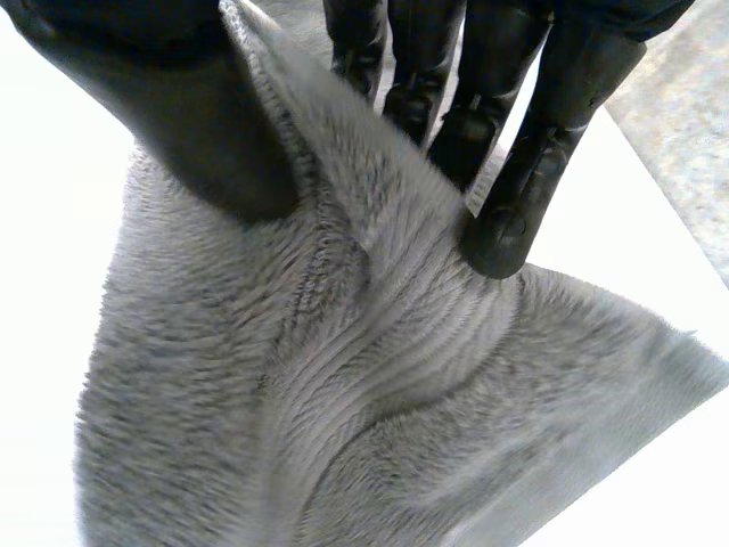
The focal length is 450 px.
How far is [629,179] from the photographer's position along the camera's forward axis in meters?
0.580

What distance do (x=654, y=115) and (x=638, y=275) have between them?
25.3 centimetres

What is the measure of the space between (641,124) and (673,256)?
7.70 inches

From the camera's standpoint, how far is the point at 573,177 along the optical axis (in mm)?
525

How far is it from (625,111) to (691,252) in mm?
214

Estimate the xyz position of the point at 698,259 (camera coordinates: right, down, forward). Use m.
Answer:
(0.433, -0.013, 0.568)

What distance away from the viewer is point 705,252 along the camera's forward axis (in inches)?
22.79

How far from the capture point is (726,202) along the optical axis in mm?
553

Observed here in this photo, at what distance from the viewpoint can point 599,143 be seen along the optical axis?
58.8cm

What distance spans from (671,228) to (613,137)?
14.5 cm

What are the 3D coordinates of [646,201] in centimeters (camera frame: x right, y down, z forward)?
(37.0, -8.9, 57.6)

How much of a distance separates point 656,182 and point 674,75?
0.445 feet

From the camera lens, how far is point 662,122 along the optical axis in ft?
1.937

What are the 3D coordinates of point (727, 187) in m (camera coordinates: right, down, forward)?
(0.453, -0.102, 0.549)

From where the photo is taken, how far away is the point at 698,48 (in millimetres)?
545

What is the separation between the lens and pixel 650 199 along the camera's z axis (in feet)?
1.909

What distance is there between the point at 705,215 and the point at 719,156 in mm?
74

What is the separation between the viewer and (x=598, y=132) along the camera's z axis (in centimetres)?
59.8
